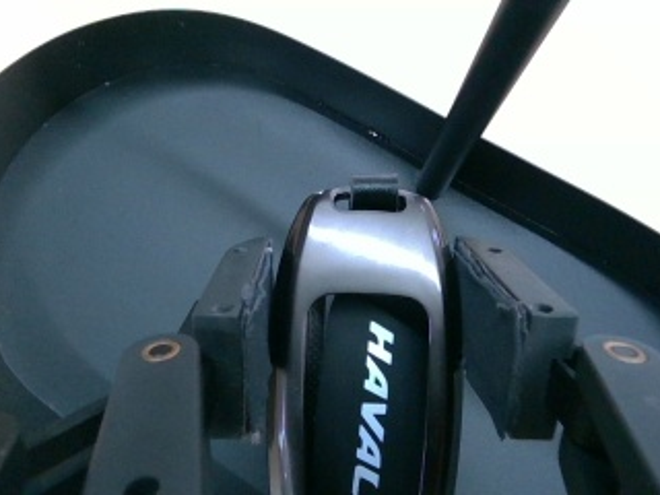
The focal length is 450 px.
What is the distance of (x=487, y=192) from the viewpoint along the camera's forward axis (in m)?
0.17

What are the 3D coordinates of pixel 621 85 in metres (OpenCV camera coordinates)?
(0.129, -0.072, 0.198)

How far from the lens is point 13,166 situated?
17.5 cm

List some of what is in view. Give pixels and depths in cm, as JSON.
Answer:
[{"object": "black rod", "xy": [491, 93], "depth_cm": 11.6}, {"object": "HAVAL car key fob", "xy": [364, 341], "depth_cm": 8.6}]

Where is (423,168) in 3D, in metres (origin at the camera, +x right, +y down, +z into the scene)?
(0.034, -0.029, 0.164)

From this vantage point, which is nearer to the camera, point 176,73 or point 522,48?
point 522,48

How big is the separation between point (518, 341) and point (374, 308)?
0.090ft

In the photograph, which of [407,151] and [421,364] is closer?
[421,364]

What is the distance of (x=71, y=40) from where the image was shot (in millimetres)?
163

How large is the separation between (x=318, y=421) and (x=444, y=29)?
0.616 feet

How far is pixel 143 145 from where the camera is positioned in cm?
18.1

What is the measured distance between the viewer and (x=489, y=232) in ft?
0.57

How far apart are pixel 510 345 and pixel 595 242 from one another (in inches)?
4.56

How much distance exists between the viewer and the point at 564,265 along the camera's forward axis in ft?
0.56

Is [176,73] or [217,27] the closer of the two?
[217,27]

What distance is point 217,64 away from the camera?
189 mm

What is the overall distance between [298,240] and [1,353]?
5.14 inches

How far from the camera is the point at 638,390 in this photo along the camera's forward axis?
58 mm
